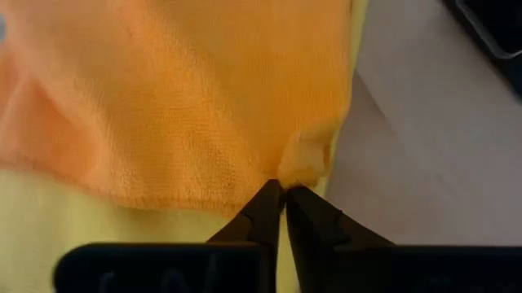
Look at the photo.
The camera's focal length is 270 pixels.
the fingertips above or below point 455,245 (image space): above
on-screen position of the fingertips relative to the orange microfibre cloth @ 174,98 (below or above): below
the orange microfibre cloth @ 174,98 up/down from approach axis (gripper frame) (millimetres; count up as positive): 34
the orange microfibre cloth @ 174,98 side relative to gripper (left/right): left
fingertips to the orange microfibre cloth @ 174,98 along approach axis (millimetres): 38
